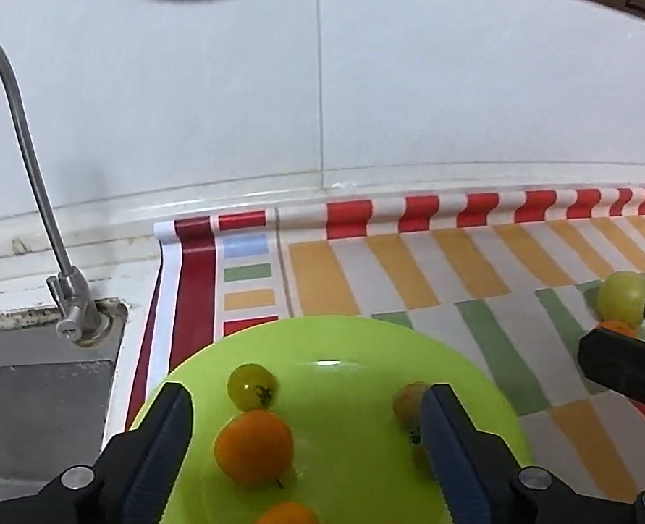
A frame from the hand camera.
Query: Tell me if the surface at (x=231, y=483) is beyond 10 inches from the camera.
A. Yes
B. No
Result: B
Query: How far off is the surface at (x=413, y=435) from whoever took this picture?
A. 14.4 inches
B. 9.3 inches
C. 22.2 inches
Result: B
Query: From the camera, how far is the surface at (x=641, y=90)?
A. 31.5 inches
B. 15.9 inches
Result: B
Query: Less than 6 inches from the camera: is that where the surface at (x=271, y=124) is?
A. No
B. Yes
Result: A
